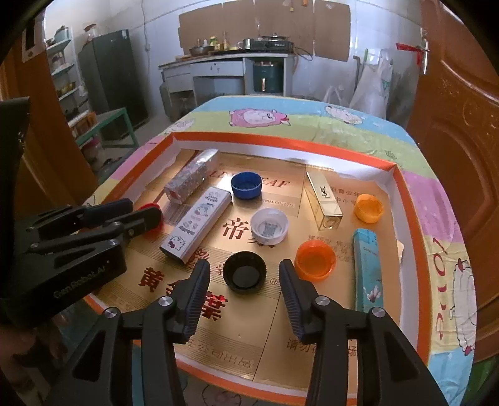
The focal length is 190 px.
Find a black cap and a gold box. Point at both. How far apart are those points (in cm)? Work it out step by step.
Black cap: pixel (245, 269), depth ≈ 13.7 cm
Gold box: pixel (326, 210), depth ≈ 14.7 cm
Difference in the image plane ≈ 7.9 cm
Depth difference = 14.7 − 13.7 = 1.0 cm
Straight-line distance = √(difference in the image plane² + depth difference²) = √(7.9² + 1.0²) = 8.0 cm
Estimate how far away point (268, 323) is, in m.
0.11
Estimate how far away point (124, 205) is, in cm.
16.1
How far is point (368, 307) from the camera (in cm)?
10.0
